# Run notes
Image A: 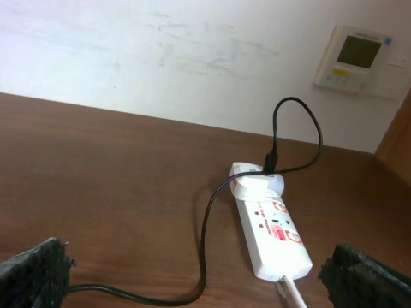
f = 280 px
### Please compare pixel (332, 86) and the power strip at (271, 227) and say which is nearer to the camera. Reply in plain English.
The power strip at (271, 227).

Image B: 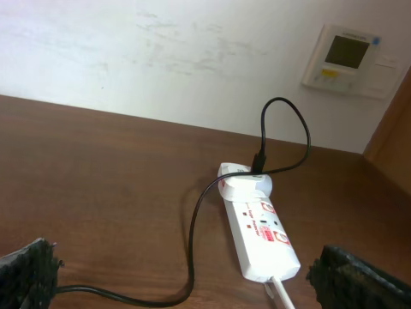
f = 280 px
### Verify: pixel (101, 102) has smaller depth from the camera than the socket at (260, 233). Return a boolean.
false

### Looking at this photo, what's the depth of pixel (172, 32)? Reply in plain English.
I'd estimate 539 mm.

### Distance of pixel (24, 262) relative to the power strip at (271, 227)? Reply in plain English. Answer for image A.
Looks like 303 mm.

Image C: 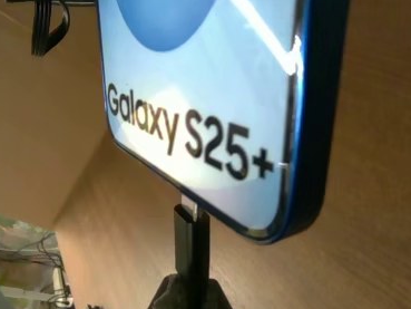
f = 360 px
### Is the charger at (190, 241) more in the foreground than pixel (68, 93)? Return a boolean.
true

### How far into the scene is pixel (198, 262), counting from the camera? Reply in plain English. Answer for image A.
I'd say 304 mm.

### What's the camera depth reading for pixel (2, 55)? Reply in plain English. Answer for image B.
I'd say 510 mm.

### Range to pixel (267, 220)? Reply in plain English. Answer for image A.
Pixel (267, 220) sits about 350 mm away.

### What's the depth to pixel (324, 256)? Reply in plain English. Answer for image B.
Approximately 95 mm.

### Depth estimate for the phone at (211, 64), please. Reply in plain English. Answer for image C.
Its depth is about 60 mm.

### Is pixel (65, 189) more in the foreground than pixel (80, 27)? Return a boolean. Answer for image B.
true

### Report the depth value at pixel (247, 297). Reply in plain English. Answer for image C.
Estimated at 397 mm.

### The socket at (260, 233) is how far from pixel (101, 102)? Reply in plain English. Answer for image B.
Somewhere around 434 mm.

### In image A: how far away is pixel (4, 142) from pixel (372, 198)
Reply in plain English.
Around 636 mm, point to point.

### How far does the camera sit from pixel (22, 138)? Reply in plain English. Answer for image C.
Somewhere near 771 mm.

